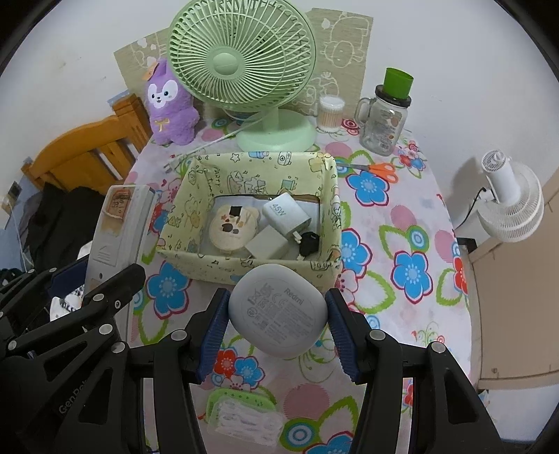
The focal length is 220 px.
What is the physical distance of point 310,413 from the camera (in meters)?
0.206

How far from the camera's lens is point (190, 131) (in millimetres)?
430

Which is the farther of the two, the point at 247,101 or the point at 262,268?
the point at 247,101

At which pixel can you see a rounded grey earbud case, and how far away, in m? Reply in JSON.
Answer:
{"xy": [280, 311], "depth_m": 0.102}

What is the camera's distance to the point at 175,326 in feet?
0.871

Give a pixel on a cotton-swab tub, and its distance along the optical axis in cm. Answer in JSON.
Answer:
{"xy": [330, 114], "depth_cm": 39.1}

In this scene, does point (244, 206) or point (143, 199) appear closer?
point (143, 199)

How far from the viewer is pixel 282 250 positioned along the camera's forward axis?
283mm

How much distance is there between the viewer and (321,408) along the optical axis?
20.8cm

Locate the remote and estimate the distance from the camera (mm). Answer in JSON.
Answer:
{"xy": [119, 224], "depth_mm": 119}

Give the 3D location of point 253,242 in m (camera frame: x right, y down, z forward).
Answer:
(-0.032, 0.004, 0.283)

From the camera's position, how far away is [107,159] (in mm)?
584

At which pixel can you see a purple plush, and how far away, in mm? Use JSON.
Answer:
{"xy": [168, 101], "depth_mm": 351}

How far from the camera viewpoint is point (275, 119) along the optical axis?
1.275 ft

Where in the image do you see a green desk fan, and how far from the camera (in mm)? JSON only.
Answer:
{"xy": [245, 63], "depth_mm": 197}

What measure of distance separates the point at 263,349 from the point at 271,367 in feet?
0.569

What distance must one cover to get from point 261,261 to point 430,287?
0.885 feet

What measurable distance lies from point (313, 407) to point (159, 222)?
0.382 metres

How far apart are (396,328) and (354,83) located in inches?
19.76

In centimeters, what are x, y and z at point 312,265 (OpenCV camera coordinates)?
(3.2, 2.4, 19.4)

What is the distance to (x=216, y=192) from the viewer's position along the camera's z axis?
0.334m

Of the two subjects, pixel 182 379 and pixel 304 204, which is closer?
pixel 182 379

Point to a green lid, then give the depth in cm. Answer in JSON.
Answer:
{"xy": [398, 85], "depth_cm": 25.6}
